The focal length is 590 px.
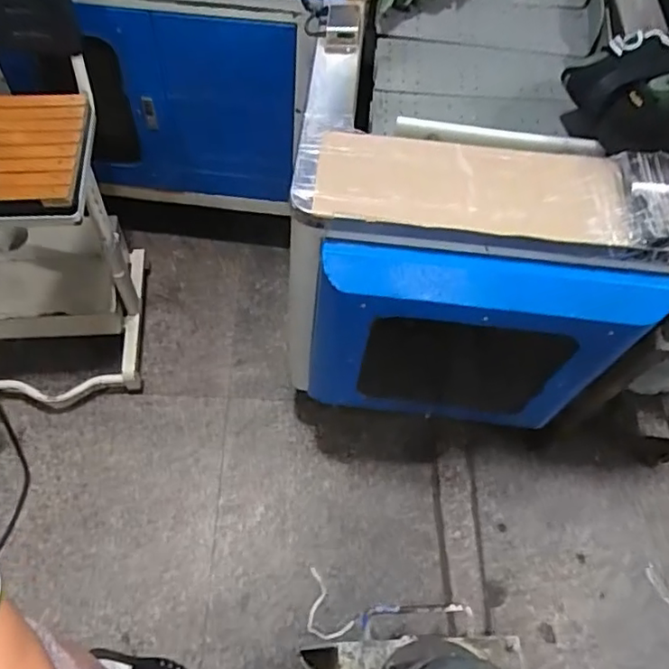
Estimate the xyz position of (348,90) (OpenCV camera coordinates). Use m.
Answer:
(0.020, -0.374, 0.892)

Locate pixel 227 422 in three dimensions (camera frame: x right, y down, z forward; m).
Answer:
(-0.274, 0.221, 1.479)

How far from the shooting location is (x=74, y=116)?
1038 millimetres

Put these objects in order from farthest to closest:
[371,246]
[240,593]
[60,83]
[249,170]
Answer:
[249,170], [240,593], [60,83], [371,246]

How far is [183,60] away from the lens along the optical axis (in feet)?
3.94

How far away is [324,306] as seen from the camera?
90.4 cm

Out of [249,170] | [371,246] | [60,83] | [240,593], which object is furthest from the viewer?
[249,170]

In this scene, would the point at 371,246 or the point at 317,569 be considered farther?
the point at 317,569

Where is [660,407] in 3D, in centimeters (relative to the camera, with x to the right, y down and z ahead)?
(81.7, 18.3, 155.9)

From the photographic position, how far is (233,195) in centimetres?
151.6

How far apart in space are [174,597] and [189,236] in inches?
38.01

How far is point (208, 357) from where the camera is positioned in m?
1.54

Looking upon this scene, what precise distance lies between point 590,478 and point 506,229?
0.89 meters

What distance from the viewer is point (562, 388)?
41.42 inches

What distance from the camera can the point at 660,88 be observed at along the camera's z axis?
80.5cm

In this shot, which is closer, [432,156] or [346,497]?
[432,156]

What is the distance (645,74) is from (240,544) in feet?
3.83

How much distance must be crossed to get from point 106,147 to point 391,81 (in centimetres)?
76.2

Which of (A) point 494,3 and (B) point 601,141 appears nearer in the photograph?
(B) point 601,141

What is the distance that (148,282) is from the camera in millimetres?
1672

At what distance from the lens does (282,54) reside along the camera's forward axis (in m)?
1.18

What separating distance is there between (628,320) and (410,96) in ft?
1.68

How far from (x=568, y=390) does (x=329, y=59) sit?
698mm
